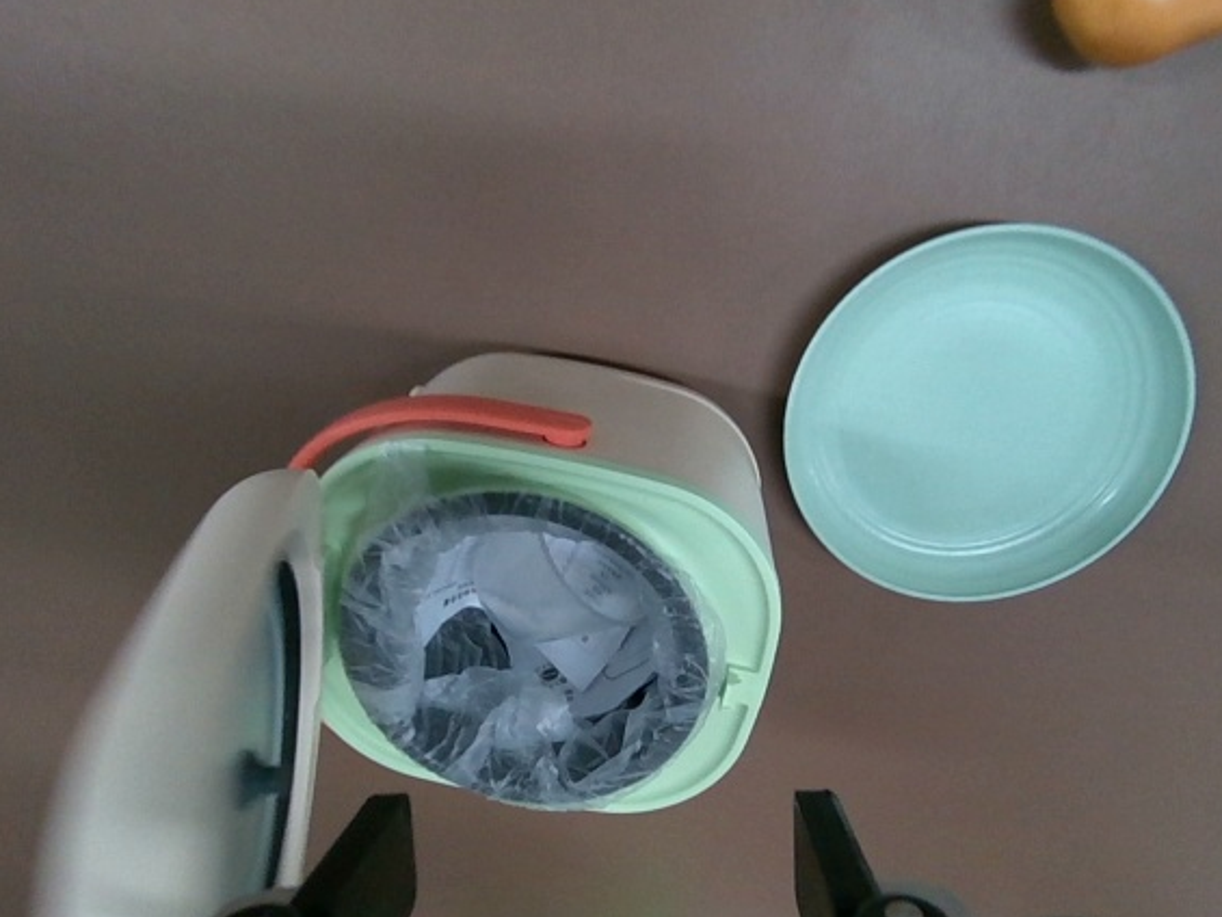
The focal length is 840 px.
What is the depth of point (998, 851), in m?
0.570
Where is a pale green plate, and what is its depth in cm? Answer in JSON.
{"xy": [991, 401], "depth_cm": 42.8}
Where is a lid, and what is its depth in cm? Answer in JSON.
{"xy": [184, 786], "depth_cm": 19.7}
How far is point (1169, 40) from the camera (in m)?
0.324
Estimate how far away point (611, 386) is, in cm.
38.4
